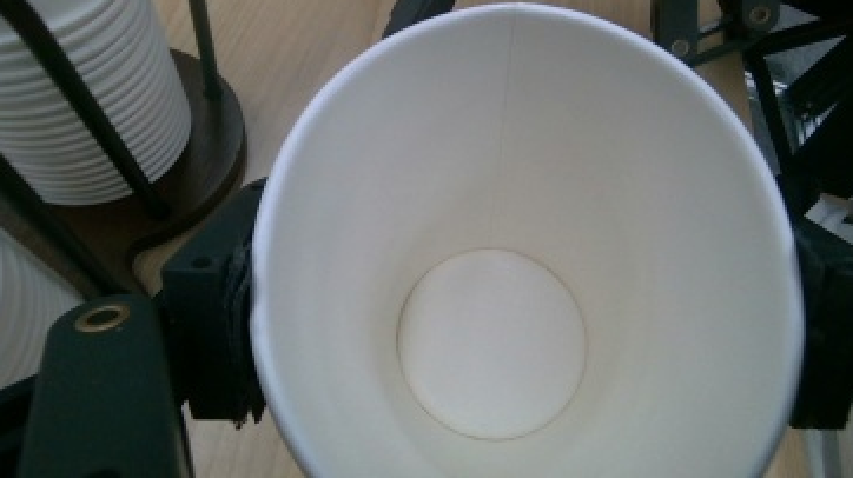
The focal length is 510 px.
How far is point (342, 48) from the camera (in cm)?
28.3
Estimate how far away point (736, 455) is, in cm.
6.2
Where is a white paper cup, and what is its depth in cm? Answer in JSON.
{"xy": [526, 319], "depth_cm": 12.0}
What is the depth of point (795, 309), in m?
0.066
